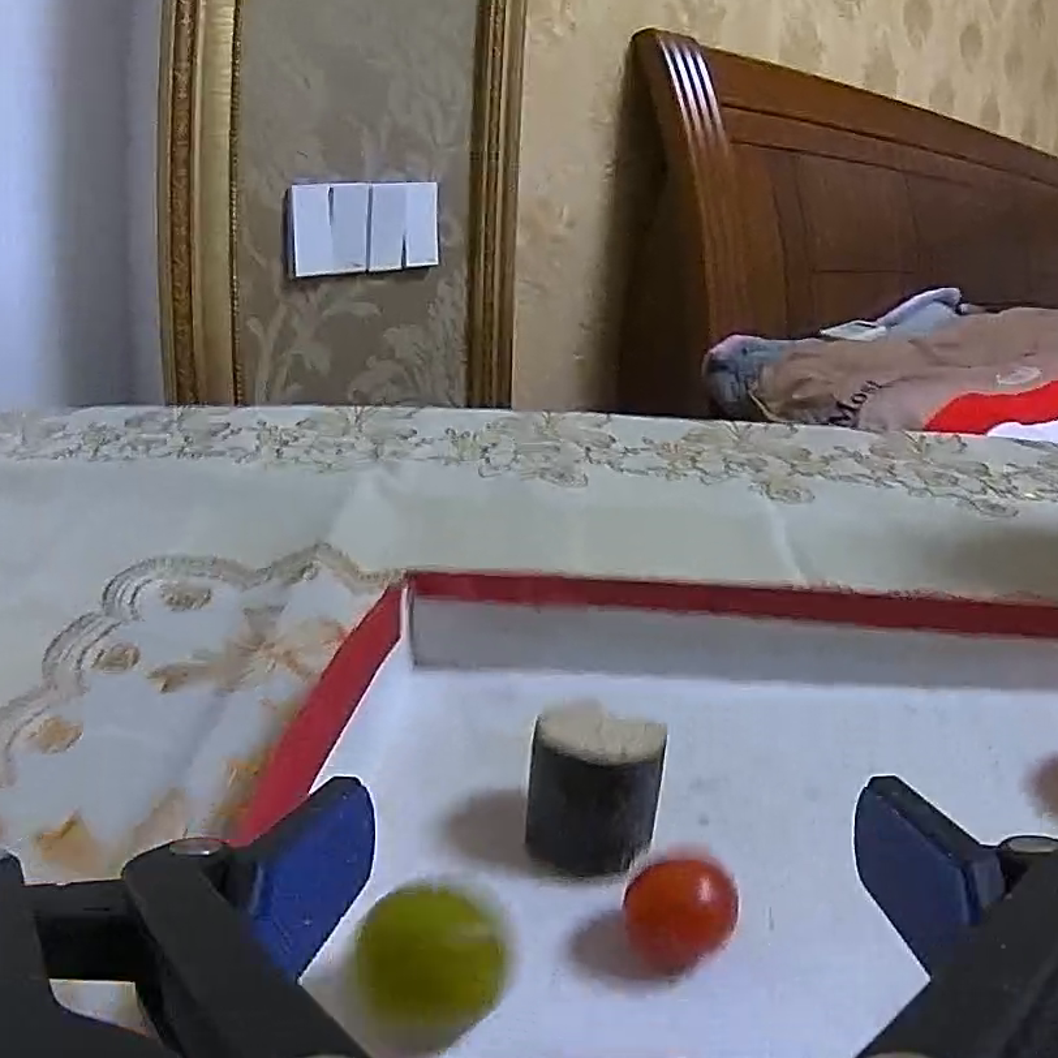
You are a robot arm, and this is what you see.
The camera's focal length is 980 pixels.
Suppose a straight sweep across the picture passes the green fruit @ (433, 954) and then the red tomato @ (679, 900). Does it end on the right or left side? Format: JSON
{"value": "right"}

Sweeping your eyes across the image from right to left, which do you reach first, the red tomato @ (679, 900) or the green fruit @ (433, 954)? Format: JSON
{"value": "the red tomato"}

